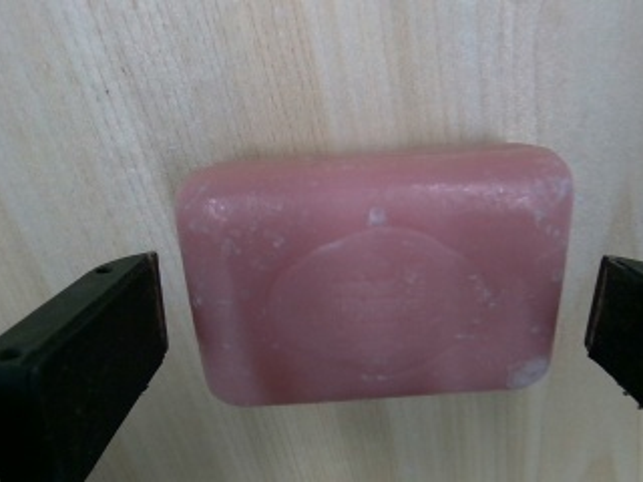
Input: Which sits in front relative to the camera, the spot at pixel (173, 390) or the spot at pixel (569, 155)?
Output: the spot at pixel (569, 155)
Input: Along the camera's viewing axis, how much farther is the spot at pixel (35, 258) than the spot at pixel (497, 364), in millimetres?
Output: 27 millimeters
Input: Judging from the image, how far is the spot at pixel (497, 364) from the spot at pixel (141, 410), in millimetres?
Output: 104 millimeters
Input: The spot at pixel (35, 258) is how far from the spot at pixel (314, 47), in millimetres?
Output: 89 millimeters
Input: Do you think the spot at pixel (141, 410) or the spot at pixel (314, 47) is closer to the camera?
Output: the spot at pixel (314, 47)
